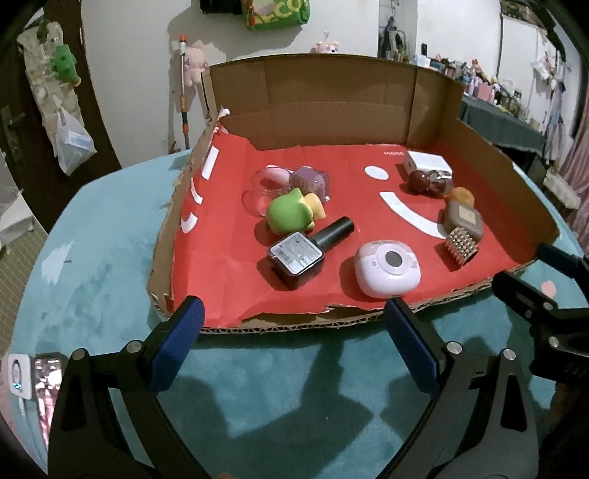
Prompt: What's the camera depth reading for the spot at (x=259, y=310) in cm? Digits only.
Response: 15.1

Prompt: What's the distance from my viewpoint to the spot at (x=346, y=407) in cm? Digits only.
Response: 11.0

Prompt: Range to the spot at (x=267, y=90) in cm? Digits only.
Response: 24.9

